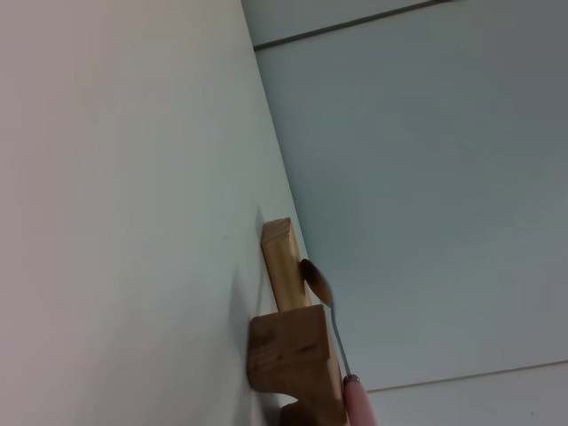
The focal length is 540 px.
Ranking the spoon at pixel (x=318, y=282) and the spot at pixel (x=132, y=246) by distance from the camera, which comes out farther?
Farther: the spoon at pixel (x=318, y=282)

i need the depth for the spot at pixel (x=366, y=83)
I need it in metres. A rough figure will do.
I'd say 0.46 metres.

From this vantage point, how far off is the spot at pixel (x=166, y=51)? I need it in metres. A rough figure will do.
0.18 metres from the camera.

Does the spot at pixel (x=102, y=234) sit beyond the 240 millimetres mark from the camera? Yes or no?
no

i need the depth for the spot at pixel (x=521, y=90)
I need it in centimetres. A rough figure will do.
Roughly 45 centimetres.

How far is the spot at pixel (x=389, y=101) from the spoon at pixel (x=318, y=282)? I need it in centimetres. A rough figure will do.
Close to 24 centimetres.

